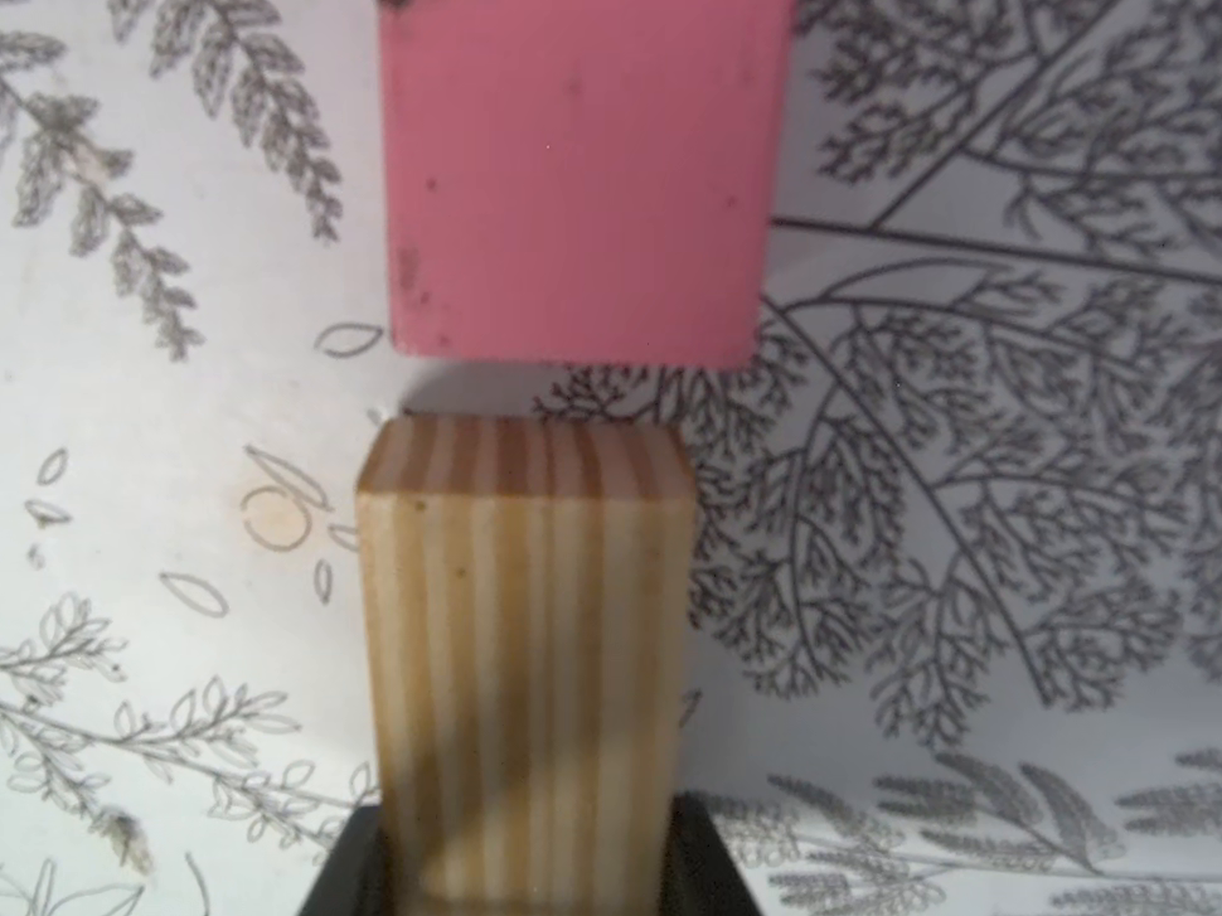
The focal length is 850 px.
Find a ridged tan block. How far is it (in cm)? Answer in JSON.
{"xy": [524, 523], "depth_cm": 7.4}
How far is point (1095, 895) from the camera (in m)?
0.103
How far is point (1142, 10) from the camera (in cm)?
7.0
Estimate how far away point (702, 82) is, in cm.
6.0
